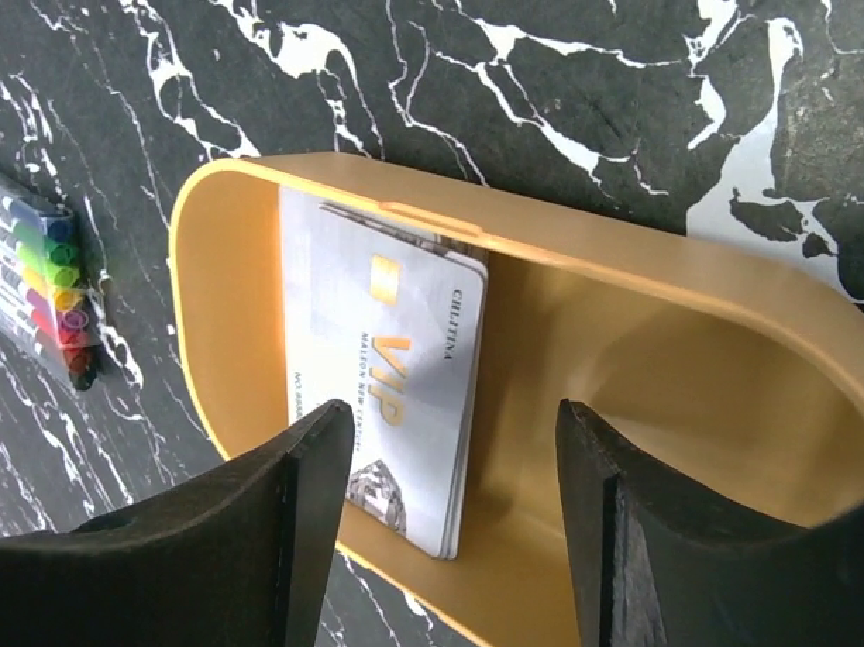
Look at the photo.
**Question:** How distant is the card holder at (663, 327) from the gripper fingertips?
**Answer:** 5.4 cm away.

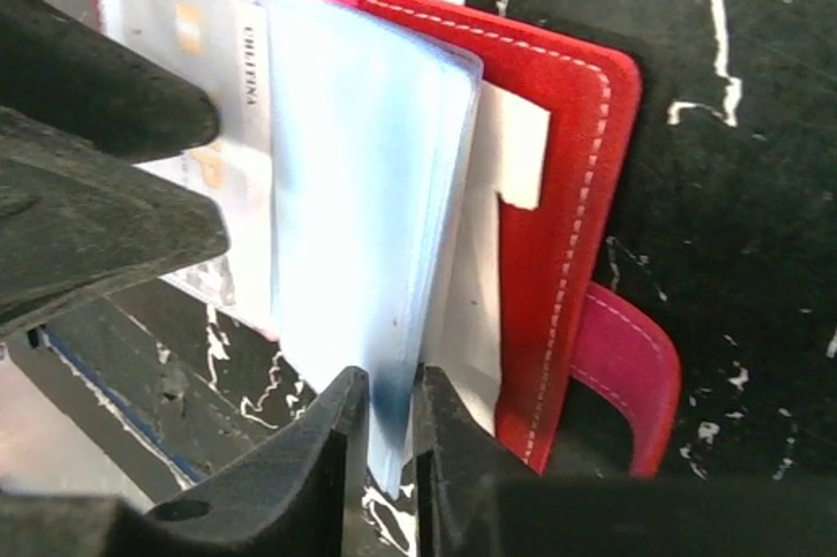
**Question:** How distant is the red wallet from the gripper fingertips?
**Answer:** 7.2 cm away.

